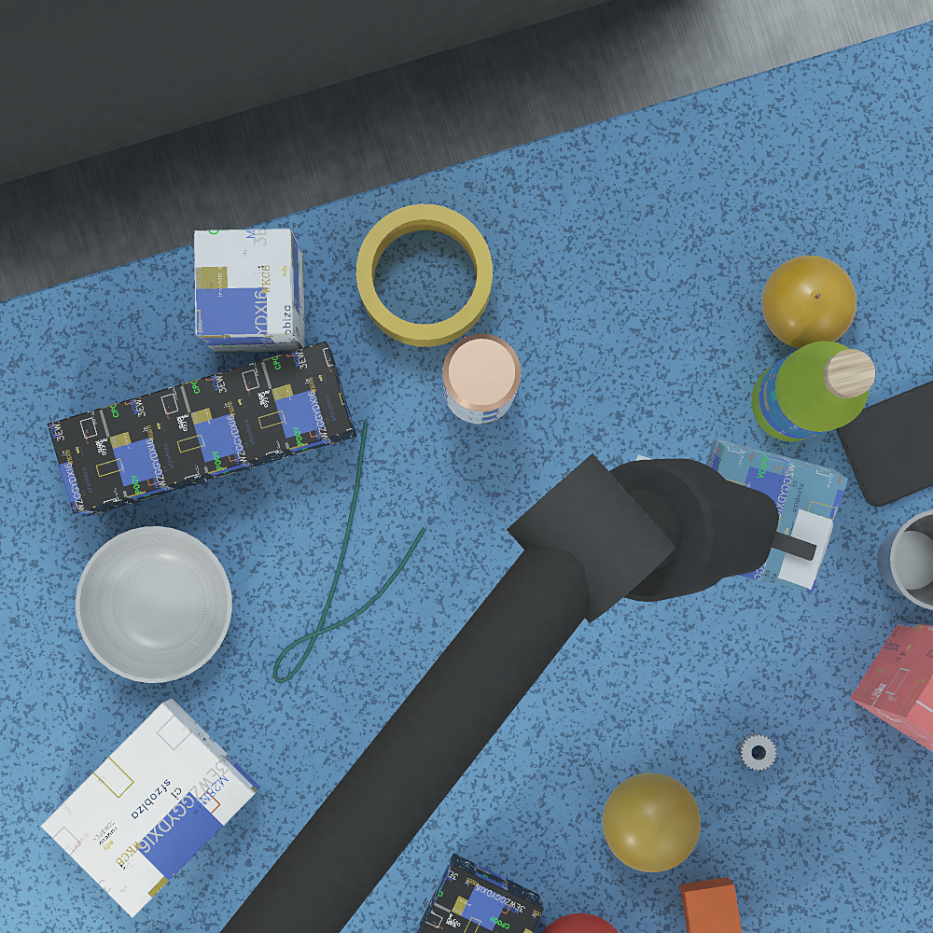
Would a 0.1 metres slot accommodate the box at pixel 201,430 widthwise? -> yes
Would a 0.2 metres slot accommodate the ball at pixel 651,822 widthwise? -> yes
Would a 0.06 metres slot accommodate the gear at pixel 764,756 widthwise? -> yes
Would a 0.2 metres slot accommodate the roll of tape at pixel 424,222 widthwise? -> yes
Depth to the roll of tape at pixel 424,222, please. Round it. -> roughly 1.5 metres
